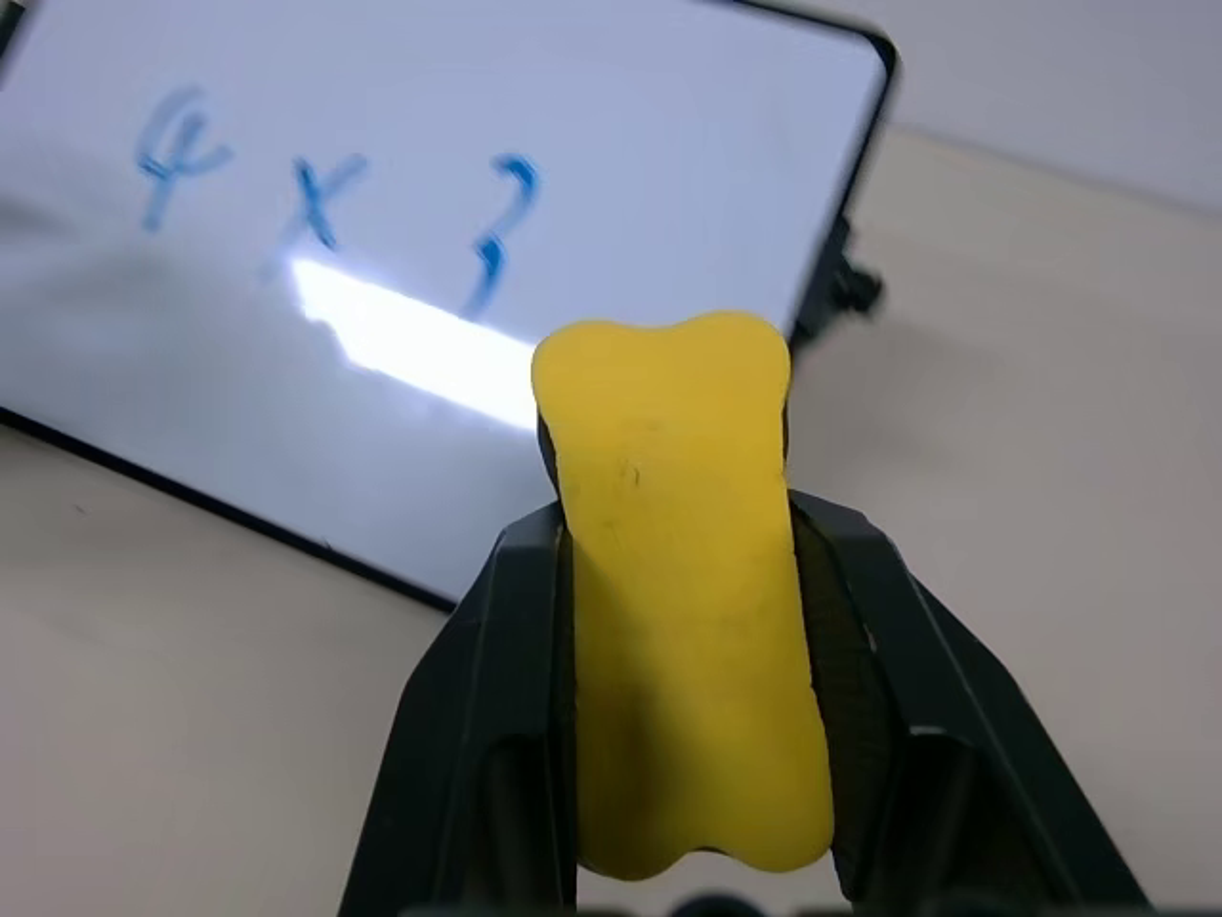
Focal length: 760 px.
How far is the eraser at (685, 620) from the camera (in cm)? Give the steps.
Actual size ≈ 6.1 cm
Edge pixels: (656, 327), (709, 848)
Size in pixels = sqrt((709 - 656)^2 + (848 - 327)^2) = 524 px
Depth = focal length * actual size / size in pixels = 760 * 6.1 / 524 = 8.8 cm
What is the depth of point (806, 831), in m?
0.07
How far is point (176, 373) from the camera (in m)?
0.22
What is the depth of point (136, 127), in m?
0.23
